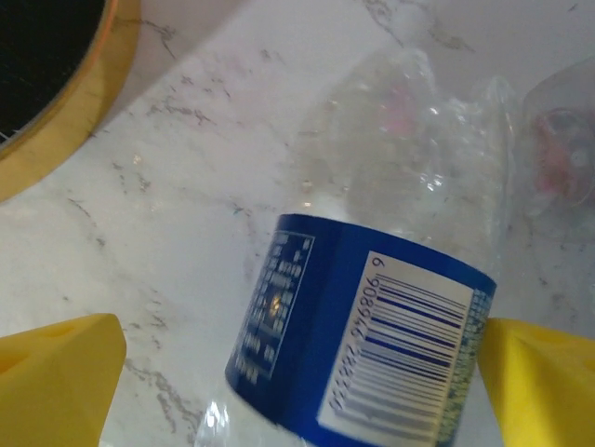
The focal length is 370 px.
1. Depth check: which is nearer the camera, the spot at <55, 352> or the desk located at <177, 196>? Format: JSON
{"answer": "spot at <55, 352>"}
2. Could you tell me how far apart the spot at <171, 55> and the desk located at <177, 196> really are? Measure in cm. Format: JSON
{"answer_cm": 5.1}
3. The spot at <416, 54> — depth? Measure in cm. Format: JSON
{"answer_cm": 14.1}
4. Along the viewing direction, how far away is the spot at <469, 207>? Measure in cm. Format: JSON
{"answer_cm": 13.5}
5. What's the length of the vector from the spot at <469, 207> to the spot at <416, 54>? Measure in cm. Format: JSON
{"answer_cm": 6.3}
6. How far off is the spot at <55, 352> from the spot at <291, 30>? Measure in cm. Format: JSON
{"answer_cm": 12.6}
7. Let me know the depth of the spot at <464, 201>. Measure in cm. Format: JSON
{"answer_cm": 13.5}
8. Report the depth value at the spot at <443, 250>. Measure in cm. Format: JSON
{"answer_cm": 13.2}
